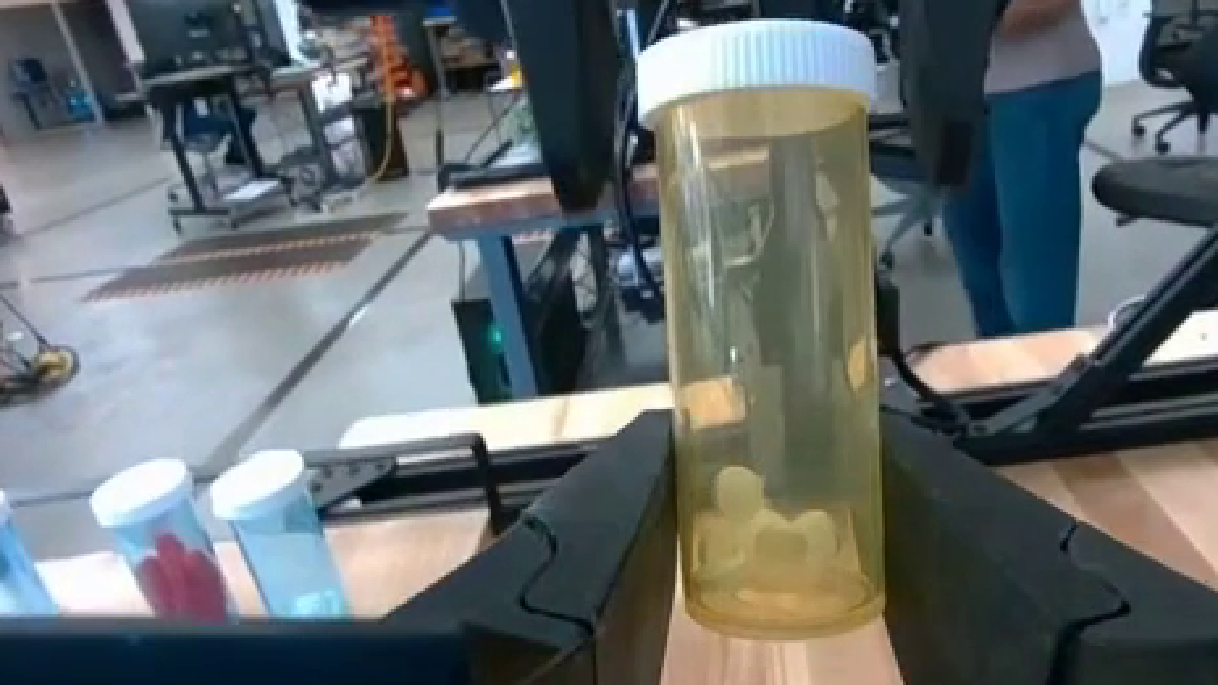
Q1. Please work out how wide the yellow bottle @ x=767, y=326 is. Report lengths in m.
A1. 0.024 m wide.

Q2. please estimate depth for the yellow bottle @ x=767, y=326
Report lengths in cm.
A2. About 9.3 cm from the camera.

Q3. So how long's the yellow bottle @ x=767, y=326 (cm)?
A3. It's 6.6 cm long.

